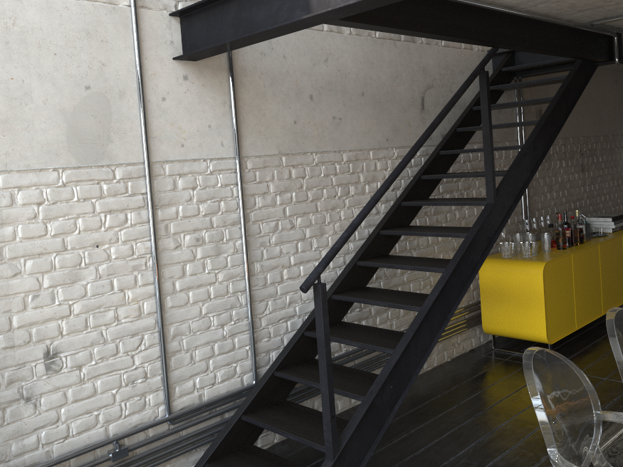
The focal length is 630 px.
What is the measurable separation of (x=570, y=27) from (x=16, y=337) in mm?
3861

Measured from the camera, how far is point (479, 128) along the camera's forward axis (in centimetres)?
459

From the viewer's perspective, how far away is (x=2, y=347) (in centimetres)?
275

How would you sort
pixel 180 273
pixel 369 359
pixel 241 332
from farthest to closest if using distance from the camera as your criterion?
pixel 369 359 → pixel 241 332 → pixel 180 273

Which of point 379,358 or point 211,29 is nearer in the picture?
point 211,29

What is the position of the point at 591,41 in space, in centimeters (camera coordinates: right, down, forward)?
(202, -139, 447)

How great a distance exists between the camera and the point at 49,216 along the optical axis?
113 inches

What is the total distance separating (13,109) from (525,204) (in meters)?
4.65

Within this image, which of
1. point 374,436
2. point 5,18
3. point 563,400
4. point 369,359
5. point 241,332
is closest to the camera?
point 563,400

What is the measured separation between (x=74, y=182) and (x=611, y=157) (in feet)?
21.2

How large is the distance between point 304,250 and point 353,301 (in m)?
0.49

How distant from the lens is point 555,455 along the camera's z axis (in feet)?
6.76

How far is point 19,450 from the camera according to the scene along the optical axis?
2822mm

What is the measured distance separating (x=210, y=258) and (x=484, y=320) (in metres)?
2.68

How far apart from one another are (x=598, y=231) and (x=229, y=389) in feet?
13.1

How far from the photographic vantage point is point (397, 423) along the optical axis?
403 cm

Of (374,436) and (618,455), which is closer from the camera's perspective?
(374,436)

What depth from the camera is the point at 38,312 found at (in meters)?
2.85

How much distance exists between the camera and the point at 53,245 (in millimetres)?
2879

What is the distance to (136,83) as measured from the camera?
312 centimetres

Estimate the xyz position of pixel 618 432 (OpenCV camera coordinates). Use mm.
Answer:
(1748, 1129, 3683)

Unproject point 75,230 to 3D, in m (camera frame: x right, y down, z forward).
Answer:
(-1.10, -0.02, 2.95)

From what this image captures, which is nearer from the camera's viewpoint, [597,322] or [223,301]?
[223,301]
